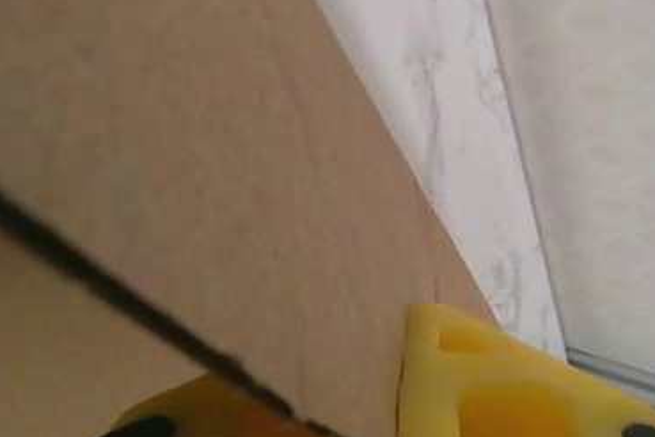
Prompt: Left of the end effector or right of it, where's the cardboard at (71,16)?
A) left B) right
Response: A

